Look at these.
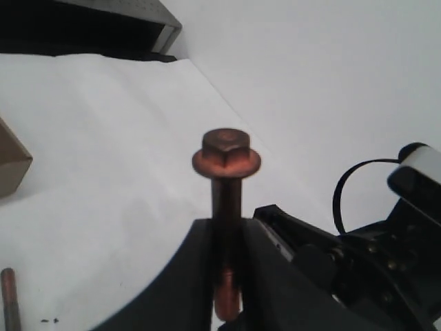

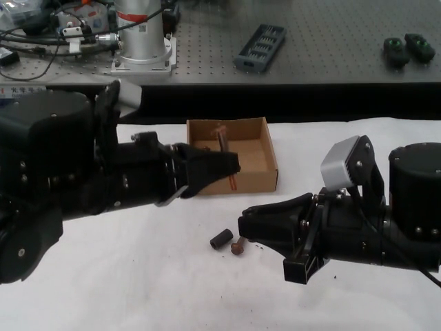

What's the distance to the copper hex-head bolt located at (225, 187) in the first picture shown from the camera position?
0.097 m
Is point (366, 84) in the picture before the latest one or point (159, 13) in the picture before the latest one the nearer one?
point (366, 84) in the picture before the latest one
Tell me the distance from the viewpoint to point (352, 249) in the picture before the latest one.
0.190 m
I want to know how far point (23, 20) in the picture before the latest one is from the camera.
0.490 m
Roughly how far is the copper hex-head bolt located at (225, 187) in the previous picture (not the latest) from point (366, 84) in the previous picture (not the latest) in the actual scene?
0.634 m
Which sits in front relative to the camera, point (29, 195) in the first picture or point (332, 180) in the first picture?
point (29, 195) in the first picture
